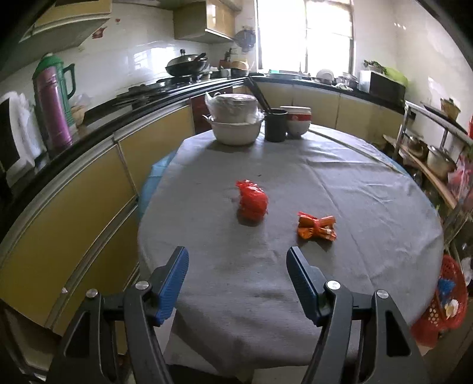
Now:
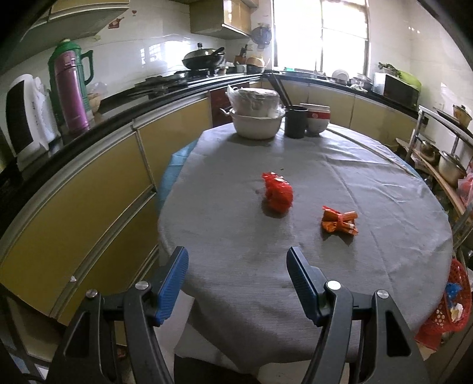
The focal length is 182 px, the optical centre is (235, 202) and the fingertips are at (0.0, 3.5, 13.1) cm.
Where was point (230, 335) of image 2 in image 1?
[210, 343]
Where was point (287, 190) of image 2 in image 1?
[260, 197]
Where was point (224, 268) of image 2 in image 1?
[196, 278]
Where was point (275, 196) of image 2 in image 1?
[248, 204]
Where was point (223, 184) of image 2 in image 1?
[200, 194]
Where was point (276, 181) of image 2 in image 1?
[249, 189]
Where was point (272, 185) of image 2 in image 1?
[245, 194]
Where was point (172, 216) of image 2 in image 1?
[150, 228]
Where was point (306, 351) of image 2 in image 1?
[281, 359]
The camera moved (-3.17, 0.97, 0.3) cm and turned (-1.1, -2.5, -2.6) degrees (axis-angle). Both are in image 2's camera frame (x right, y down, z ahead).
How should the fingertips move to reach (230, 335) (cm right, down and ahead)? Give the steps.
In image 1: (210, 343)
Lens distortion: too large to triangulate
Depth ≈ 19.4 cm
Right of the camera ≈ -0.8 cm
Down from the camera ≈ 17.6 cm
From the fingertips = (right, down, depth) - fingertips = (-0.8, 17.6, 19.4) - (0.0, 3.5, 13.1) = (-0.8, 14.1, 6.3) cm
Would the fingertips close on that exact spot? no
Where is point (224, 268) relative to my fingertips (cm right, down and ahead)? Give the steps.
In image 1: (196, 278)
Lens distortion: small
With the camera's turn undone = (196, 278) rotated by (1.1, 2.5, 2.6) degrees = (201, 272)
Disparity in x = 201 - 224 = -23 px
Pixels from centre = 201 - 235 = -34 px
Depth = (focal length · move right - pixels from centre · move ahead) / disparity = (182 · (-3.17) - (-34) · 0.3) / (-23) = (-576.94 - (-10.2)) / (-23) = -566.74 / (-23) = 24.6 cm
Right of the camera ≈ -1.7 cm
Down from the camera ≈ 9.3 cm
From the fingertips = (right, down, depth) - fingertips = (-1.7, 9.3, 24.6) - (0.0, 3.5, 13.1) = (-1.7, 5.8, 11.5) cm
Would the fingertips close on that exact spot? no
